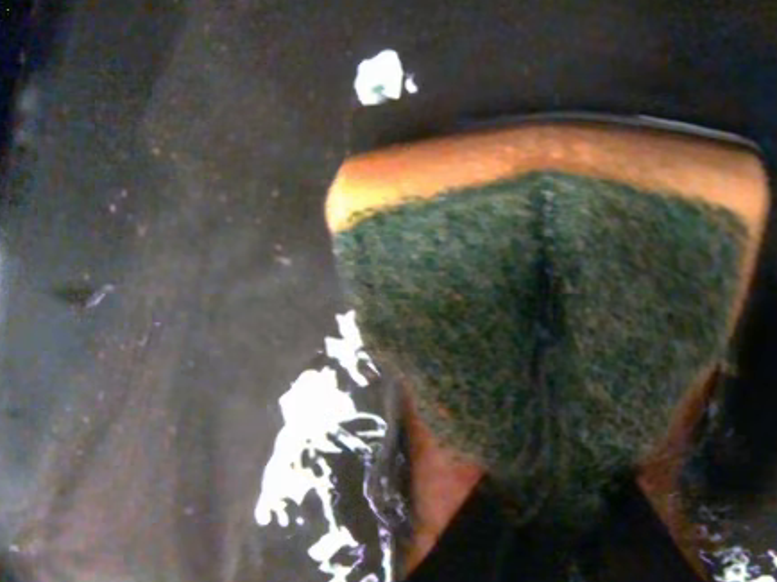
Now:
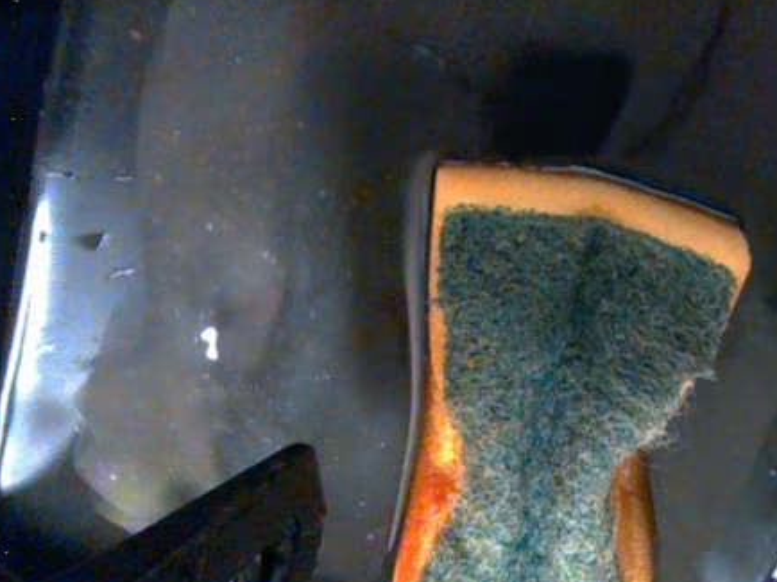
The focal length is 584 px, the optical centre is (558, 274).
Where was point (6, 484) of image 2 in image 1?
out of view
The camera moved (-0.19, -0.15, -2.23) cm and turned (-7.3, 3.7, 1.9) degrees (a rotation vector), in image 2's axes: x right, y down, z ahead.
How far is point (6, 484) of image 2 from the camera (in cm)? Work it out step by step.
In image 1: out of view, so can't triangulate
Depth ≈ 12.9 cm
